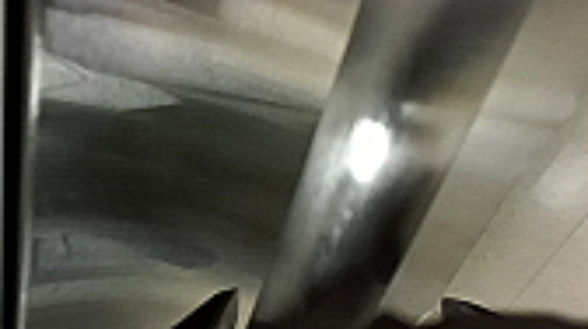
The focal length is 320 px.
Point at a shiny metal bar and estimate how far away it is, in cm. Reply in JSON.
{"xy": [428, 47], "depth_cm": 11.7}
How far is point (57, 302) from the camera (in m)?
0.24
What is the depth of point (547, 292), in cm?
70.6
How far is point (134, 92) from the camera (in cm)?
19.0
